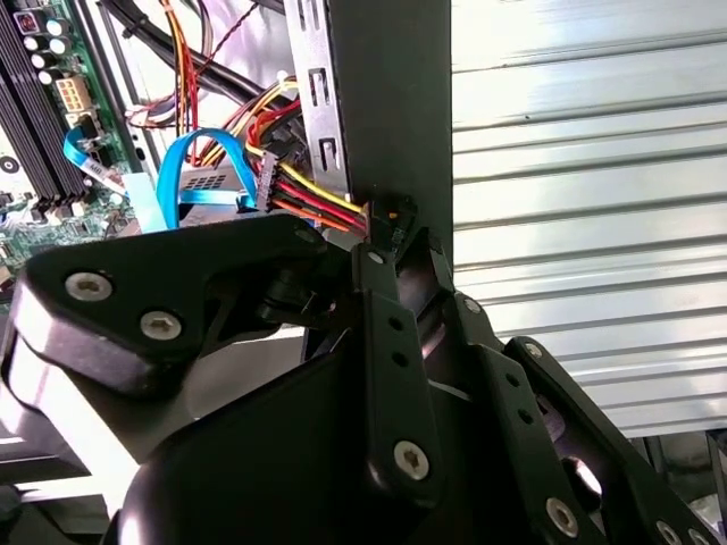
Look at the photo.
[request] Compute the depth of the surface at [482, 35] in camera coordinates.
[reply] approximately 0.289 meters
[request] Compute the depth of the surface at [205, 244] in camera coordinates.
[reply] approximately 0.091 meters
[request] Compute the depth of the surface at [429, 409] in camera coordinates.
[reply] approximately 0.076 meters
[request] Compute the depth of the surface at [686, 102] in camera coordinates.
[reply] approximately 0.316 meters
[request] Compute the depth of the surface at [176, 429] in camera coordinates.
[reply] approximately 0.068 meters
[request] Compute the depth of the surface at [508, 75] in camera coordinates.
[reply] approximately 0.302 meters
